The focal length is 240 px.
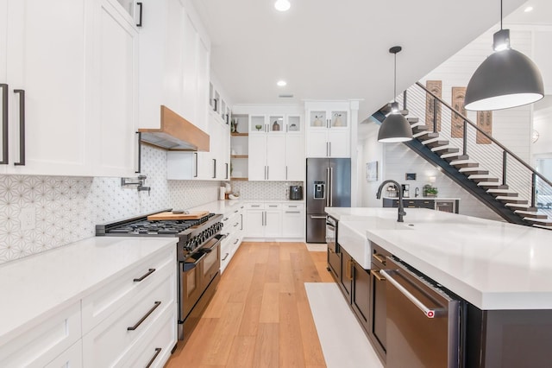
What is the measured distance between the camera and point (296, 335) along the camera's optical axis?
2047 millimetres

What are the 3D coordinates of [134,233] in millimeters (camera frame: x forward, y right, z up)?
(1782, -1053, -368)

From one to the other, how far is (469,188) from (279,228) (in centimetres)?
410

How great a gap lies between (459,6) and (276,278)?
3.54 metres

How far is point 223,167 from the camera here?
179 inches

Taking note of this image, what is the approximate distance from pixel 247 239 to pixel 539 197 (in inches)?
255

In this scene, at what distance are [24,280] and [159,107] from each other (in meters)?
1.26

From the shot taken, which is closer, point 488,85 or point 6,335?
point 6,335

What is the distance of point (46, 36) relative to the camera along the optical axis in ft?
3.43

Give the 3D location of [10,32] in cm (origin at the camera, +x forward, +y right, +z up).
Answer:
(91, -100, 57)

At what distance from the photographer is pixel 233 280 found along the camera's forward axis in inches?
125

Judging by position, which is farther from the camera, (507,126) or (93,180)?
(507,126)

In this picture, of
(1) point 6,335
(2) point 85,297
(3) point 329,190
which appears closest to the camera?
(1) point 6,335

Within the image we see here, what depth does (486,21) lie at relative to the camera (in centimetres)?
244

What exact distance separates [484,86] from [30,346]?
249 cm

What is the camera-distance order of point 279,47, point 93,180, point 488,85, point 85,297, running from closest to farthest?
point 85,297
point 488,85
point 93,180
point 279,47

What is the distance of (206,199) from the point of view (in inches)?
171

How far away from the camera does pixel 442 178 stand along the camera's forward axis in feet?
22.5

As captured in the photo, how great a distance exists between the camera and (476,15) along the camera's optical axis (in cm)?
235

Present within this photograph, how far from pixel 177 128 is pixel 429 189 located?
7010mm

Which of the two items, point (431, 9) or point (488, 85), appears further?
point (431, 9)

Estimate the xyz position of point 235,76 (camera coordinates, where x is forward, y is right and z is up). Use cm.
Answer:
(382, -64, 171)

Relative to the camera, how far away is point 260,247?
477 centimetres
